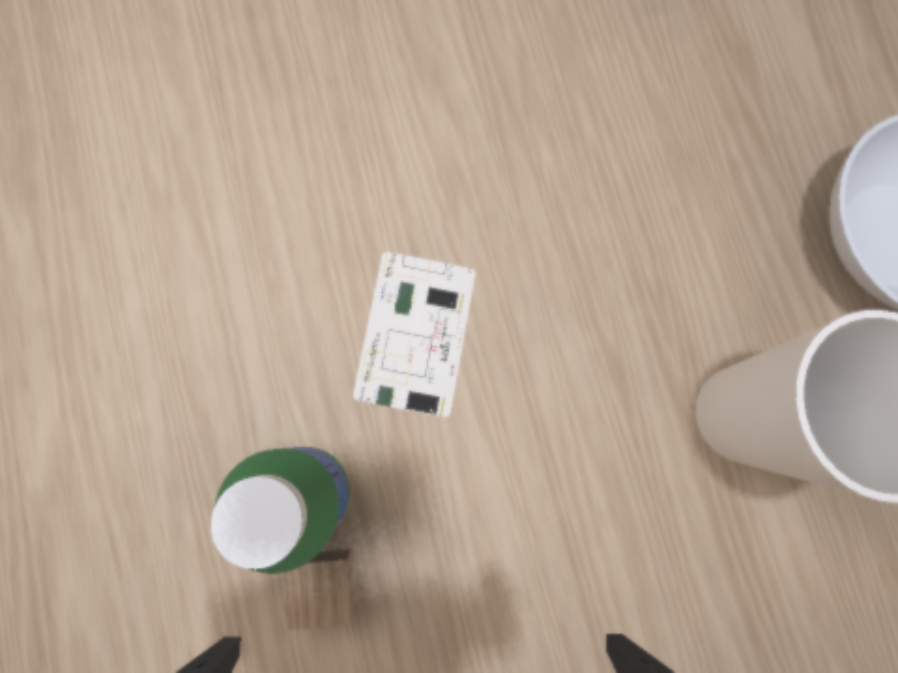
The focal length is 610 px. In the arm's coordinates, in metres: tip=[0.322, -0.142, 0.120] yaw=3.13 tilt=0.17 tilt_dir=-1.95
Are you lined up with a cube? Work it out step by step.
Cube: at (320, 591)
Going straight down, the gripper lands at: (404, 533)
Error right in the image: about -0.040 m
Error up in the image: about -0.022 m
Image right, in the arm's axes = (cos(yaw), sin(yaw)) = (cos(3.13), sin(3.13)) = (-1.000, 0.012)
Image up, in the arm's axes = (-sin(yaw), cos(yaw)) = (-0.012, -1.000)
Move = error right * image right + error up * image up = -0.040 * (-1.000, 0.012) + (-0.022) * (-0.012, -1.000) = (0.040, 0.022) m
Goal = tip + move = (0.322, -0.142) + (0.040, 0.022) = (0.362, -0.120) m
Distance to move = sqrt(0.040^2 + 0.022^2) = 0.046 m
Lined up (within 0.02 m)? 0.046 >= 0.02, so no
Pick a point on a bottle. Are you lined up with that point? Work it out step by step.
Bottle: at (277, 509)
Going straight down, the gripper lands at: (404, 533)
Error right in the image: about -0.046 m
Error up in the image: about 0.024 m
Image right, in the arm's axes = (cos(yaw), sin(yaw)) = (cos(3.13), sin(3.13)) = (-1.000, 0.012)
Image up, in the arm's axes = (-sin(yaw), cos(yaw)) = (-0.012, -1.000)
Move = error right * image right + error up * image up = -0.046 * (-1.000, 0.012) + 0.024 * (-0.012, -1.000) = (0.046, -0.025) m
Goal = tip + move = (0.322, -0.142) + (0.046, -0.025) = (0.368, -0.167) m
Distance to move = sqrt(0.046^2 + (-0.025)^2) = 0.052 m
Lined up (within 0.02 m)? 0.052 >= 0.02, so no
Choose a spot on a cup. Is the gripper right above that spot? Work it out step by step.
Cup: at (855, 408)
Going straight down, the gripper lands at: (404, 533)
Error right in the image: about 0.222 m
Error up in the image: about 0.064 m
Image right, in the arm's axes = (cos(yaw), sin(yaw)) = (cos(3.13), sin(3.13)) = (-1.000, 0.012)
Image up, in the arm's axes = (-sin(yaw), cos(yaw)) = (-0.012, -1.000)
Move = error right * image right + error up * image up = 0.222 * (-1.000, 0.012) + 0.064 * (-0.012, -1.000) = (-0.223, -0.061) m
Goal = tip + move = (0.322, -0.142) + (-0.223, -0.061) = (0.099, -0.203) m
Distance to move = sqrt((-0.223)^2 + (-0.061)^2) = 0.231 m
Lined up (within 0.02 m)? 0.231 >= 0.02, so no
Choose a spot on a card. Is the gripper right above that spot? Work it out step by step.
Card: at (414, 335)
Going straight down, the gripper lands at: (404, 533)
Error right in the image: about 0.005 m
Error up in the image: about 0.106 m
Image right, in the arm's axes = (cos(yaw), sin(yaw)) = (cos(3.13), sin(3.13)) = (-1.000, 0.012)
Image up, in the arm's axes = (-sin(yaw), cos(yaw)) = (-0.012, -1.000)
Move = error right * image right + error up * image up = 0.005 * (-1.000, 0.012) + 0.106 * (-0.012, -1.000) = (-0.006, -0.106) m
Goal = tip + move = (0.322, -0.142) + (-0.006, -0.106) = (0.316, -0.248) m
Distance to move = sqrt((-0.006)^2 + (-0.106)^2) = 0.106 m
Lined up (within 0.02 m)? 0.106 >= 0.02, so no
